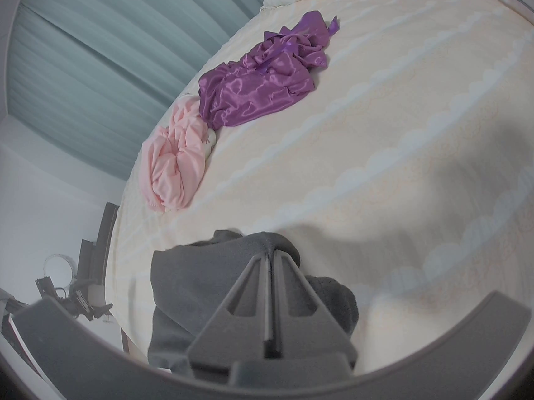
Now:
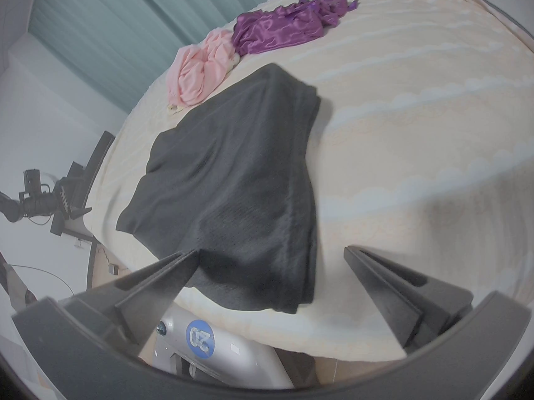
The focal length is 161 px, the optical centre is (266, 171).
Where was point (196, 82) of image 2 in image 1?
[173, 188]
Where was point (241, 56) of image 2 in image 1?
[216, 130]
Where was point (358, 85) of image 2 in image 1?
[409, 210]
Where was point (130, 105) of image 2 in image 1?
[126, 171]
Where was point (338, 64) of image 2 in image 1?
[362, 155]
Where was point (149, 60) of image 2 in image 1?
[132, 125]
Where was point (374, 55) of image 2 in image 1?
[412, 125]
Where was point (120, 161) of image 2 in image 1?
[126, 252]
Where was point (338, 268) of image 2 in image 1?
out of view
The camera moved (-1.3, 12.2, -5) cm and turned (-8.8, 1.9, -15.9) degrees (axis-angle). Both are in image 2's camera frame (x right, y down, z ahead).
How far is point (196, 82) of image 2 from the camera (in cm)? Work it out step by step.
In image 1: (173, 188)
Lens distortion: too large to triangulate
Estimated depth ≈ 27.6 cm
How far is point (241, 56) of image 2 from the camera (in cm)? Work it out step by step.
In image 1: (216, 130)
Lens distortion: too large to triangulate
Estimated depth ≈ 32.7 cm
